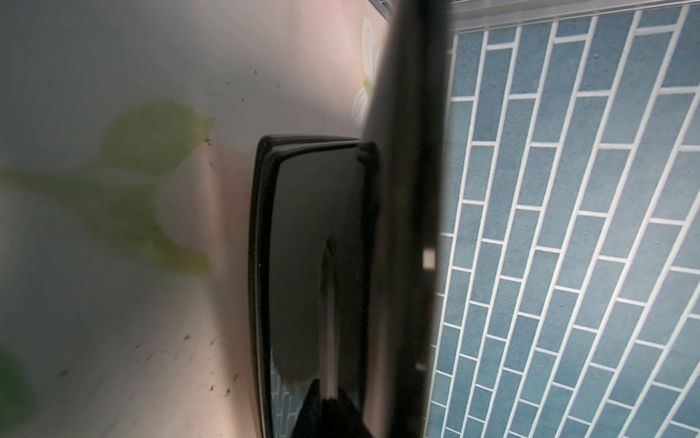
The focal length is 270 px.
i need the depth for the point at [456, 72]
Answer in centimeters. 43.7 cm
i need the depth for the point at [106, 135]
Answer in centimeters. 7.3 cm
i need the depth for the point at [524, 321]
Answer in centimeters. 49.4 cm
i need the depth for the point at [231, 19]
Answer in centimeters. 10.6 cm
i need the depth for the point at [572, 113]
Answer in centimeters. 39.7 cm
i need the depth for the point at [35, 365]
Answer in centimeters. 6.1 cm
